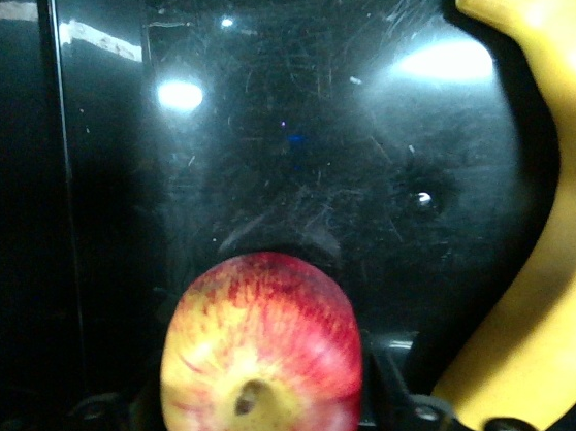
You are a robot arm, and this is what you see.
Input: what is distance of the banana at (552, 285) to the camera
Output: Depth: 139 mm.
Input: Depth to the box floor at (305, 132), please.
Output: It's 159 mm away.
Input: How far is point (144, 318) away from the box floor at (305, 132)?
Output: It comes to 109 mm.
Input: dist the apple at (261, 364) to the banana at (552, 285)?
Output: About 107 mm apart.
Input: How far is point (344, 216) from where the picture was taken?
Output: Maybe 165 mm.
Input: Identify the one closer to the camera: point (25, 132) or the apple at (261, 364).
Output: The apple at (261, 364) is closest.
